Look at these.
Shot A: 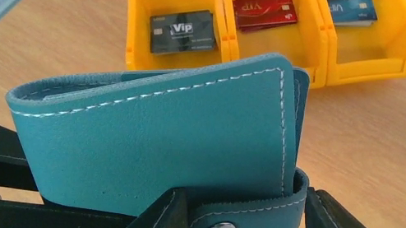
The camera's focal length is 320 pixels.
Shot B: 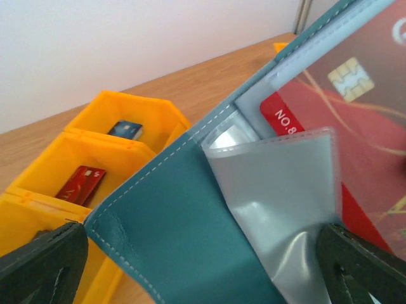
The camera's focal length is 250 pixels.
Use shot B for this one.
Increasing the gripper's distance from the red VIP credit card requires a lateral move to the right.
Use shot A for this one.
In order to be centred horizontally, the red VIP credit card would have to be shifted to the left.
